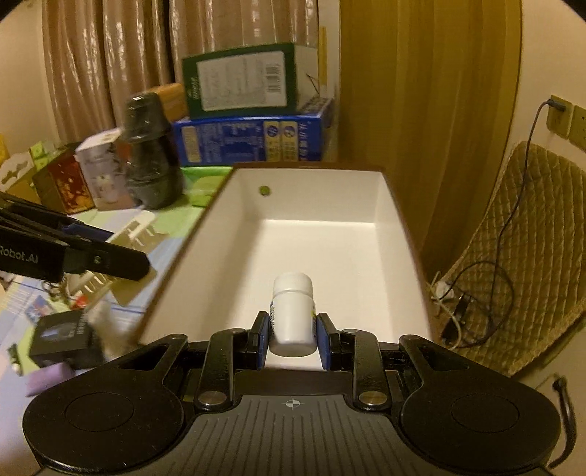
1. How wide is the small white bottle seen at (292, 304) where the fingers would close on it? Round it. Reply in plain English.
The estimated width of the small white bottle seen at (292, 304) is 2 centimetres.
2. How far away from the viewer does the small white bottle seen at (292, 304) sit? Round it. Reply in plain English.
Looking through the camera, the small white bottle seen at (292, 304) is about 13 centimetres away.
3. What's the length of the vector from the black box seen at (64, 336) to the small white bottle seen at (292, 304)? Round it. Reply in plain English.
The segment joining the black box seen at (64, 336) and the small white bottle seen at (292, 304) has a length of 35 centimetres.
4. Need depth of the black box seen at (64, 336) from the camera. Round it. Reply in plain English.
The estimated depth of the black box seen at (64, 336) from the camera is 27 centimetres.
